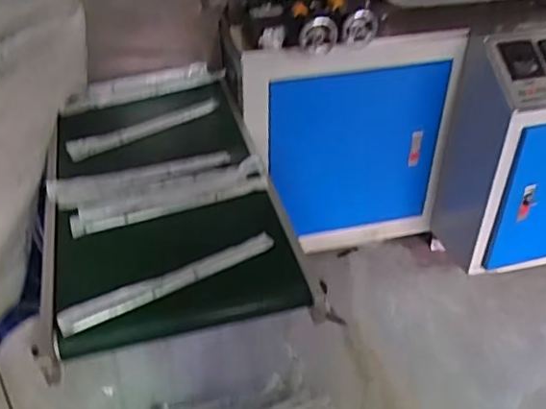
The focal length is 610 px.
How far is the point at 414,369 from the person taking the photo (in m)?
1.259

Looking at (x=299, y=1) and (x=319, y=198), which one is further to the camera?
(x=319, y=198)

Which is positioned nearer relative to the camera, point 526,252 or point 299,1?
point 299,1

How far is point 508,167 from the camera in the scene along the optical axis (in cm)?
110.5

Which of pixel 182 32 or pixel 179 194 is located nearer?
pixel 179 194

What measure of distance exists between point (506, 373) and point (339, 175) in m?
0.522

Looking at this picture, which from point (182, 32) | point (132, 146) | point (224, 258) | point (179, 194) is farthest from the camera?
point (182, 32)

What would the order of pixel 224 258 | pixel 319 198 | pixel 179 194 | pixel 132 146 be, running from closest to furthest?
pixel 224 258 → pixel 179 194 → pixel 132 146 → pixel 319 198

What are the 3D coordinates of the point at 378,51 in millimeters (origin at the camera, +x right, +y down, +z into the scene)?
(185, -270, 1081)

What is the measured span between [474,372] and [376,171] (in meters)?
0.454

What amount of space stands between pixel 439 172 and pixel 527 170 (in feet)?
0.732

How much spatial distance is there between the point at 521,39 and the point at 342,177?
422 millimetres

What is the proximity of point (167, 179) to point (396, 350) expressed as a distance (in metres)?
0.630

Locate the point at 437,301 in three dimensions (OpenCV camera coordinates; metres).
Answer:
(0.371, 0.220, 1.383)

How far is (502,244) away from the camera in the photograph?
1217mm

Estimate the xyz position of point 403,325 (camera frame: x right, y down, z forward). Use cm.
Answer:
(28.2, 26.4, 133.3)

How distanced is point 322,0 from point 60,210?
1.911 ft

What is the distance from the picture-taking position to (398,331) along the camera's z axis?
1.323 m

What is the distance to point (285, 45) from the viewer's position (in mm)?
1053

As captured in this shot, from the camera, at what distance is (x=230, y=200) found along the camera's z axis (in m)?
0.925

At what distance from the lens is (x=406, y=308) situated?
136.3cm

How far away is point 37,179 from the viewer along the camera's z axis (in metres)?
0.915

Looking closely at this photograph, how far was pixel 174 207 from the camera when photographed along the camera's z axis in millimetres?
900
